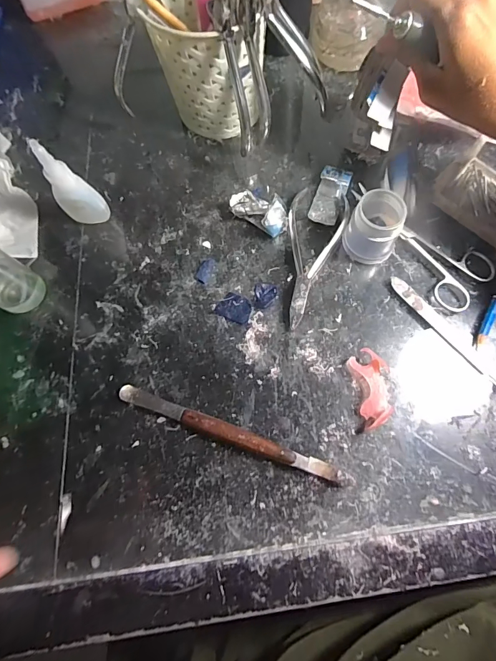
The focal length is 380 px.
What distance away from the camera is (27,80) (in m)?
0.380

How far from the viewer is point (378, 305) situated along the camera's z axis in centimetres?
30.2

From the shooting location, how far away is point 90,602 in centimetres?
26.8

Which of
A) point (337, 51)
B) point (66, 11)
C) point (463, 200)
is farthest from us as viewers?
point (66, 11)

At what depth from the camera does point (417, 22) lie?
0.204 meters

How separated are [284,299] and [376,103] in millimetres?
165

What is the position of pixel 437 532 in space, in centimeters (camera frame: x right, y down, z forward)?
(12.9, 13.4, 26.2)

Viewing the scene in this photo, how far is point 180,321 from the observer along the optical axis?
308 millimetres

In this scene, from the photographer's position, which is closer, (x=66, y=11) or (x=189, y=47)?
(x=189, y=47)

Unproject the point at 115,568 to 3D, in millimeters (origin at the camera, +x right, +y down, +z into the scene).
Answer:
(-82, 149, 271)

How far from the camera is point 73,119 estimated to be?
0.368m

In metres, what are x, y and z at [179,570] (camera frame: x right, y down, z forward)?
(-0.042, 0.151, 0.268)

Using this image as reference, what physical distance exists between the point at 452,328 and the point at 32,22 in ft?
1.754

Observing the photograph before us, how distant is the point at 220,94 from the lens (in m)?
0.300

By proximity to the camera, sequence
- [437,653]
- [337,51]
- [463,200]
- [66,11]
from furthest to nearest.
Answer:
[66,11], [337,51], [463,200], [437,653]

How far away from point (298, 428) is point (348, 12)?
391 mm

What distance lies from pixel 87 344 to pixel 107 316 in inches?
1.02

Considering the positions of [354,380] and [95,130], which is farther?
[95,130]

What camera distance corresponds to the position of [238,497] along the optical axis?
0.900 feet

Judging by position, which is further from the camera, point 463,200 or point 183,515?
point 463,200

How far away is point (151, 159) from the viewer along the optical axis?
351 millimetres

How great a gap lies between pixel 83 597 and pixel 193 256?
24.0cm

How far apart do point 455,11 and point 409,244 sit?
16.6 cm
